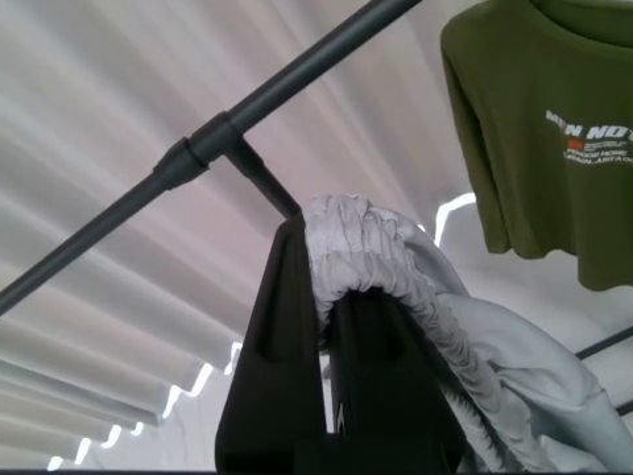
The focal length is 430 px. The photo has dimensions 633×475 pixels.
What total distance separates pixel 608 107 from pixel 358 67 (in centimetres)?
70.6

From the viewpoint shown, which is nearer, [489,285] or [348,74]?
[348,74]

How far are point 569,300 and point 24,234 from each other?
1.495 m

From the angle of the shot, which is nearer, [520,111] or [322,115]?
[520,111]

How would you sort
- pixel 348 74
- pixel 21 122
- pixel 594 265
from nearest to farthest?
pixel 594 265
pixel 21 122
pixel 348 74

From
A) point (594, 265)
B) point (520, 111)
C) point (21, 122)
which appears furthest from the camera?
point (21, 122)

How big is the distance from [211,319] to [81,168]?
73.2cm

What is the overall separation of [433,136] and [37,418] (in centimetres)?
180.0

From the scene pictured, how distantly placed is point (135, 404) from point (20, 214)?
3.267 feet

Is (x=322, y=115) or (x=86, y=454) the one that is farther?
(x=86, y=454)

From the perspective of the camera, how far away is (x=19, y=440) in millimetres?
1629

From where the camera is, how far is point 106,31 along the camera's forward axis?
2.770ft

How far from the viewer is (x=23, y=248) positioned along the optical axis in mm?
1080

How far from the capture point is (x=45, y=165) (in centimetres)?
97.7

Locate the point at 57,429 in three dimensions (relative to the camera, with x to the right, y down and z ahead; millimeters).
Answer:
(-1083, 806, 1660)

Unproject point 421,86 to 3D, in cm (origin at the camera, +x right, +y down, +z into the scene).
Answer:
(28.5, -41.4, 119.8)

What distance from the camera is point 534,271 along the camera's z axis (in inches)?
51.85

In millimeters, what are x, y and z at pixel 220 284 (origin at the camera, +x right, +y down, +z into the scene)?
(-333, 164, 1450)

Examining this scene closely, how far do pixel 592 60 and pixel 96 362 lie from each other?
1.591 metres

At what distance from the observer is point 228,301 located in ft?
4.951

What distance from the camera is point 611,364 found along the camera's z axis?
1102 mm

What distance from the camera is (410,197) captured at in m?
1.447

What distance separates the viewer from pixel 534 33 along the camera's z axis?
0.458 meters
